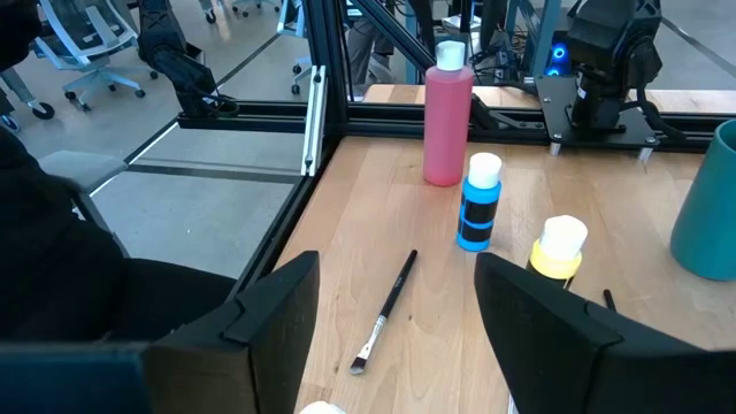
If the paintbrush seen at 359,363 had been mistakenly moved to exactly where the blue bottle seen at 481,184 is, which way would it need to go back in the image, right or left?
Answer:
left
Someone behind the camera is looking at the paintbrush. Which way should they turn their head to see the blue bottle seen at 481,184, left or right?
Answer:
right
